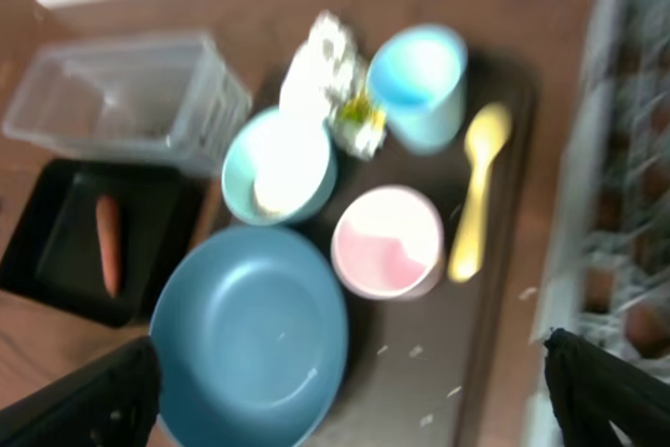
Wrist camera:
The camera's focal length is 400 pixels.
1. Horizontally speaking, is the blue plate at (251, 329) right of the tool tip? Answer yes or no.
No.
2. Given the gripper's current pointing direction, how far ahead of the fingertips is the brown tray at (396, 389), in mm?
170 millimeters.
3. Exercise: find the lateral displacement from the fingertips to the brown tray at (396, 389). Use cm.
Right: 4.1 centimeters.
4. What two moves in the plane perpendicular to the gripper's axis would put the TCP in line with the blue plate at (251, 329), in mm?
Left: 94 millimeters and down: 190 millimeters.
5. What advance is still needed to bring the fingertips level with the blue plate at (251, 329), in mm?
243 millimeters.
